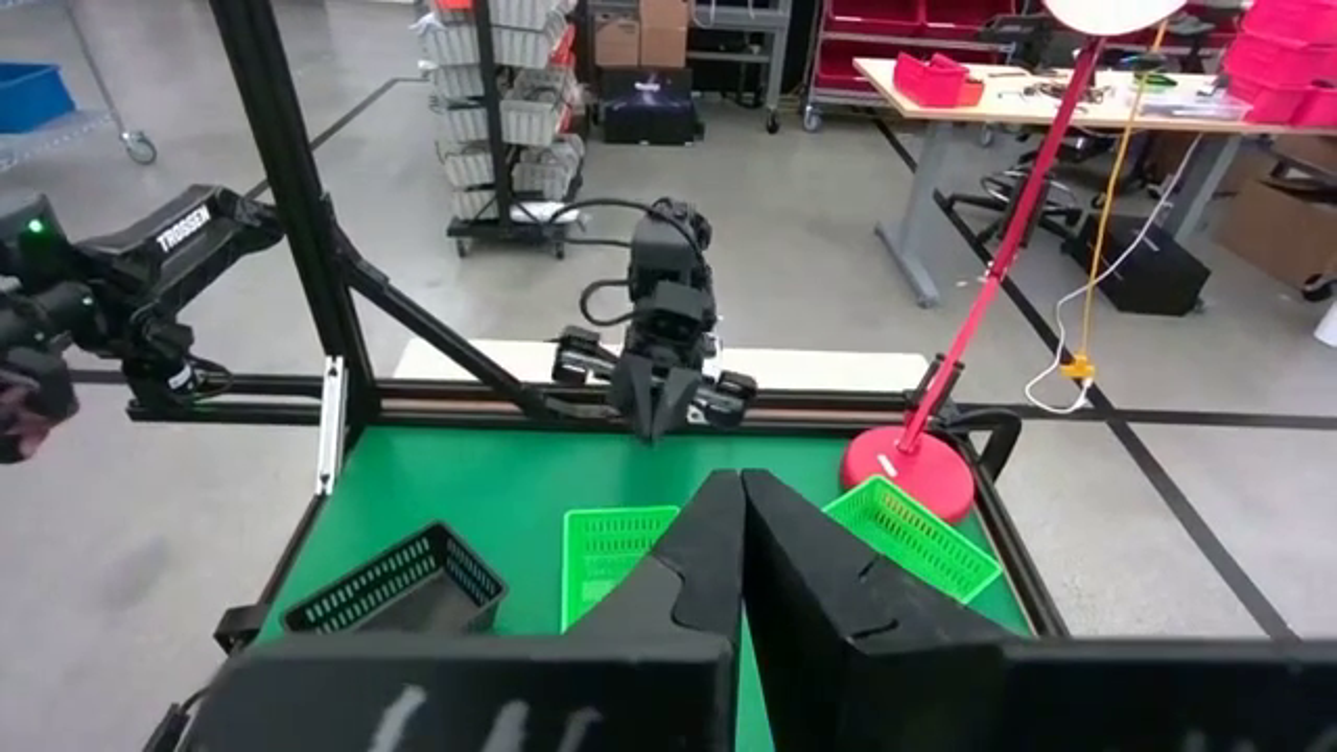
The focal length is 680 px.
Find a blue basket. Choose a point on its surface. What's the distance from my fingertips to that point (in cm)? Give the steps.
Where the fingertips would meet: at (736, 496), depth ≈ 10.9 cm
Blue basket: at (34, 95), depth ≈ 318.4 cm
Forward = object depth − fingertip depth = 318.4 − 10.9 = 307.5 cm
Right of the fingertips ≈ -302.7 cm
Down from the fingertips ≈ -137.6 cm
Distance = √(forward² + right² + down²) = √(307.5² + (-302.7)² + (-137.6)²) = 452.9 cm
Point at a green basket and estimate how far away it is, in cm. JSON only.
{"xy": [874, 510], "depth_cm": 72.1}
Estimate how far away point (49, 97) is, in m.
3.257
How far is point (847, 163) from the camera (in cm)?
405.1
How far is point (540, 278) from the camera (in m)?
2.741
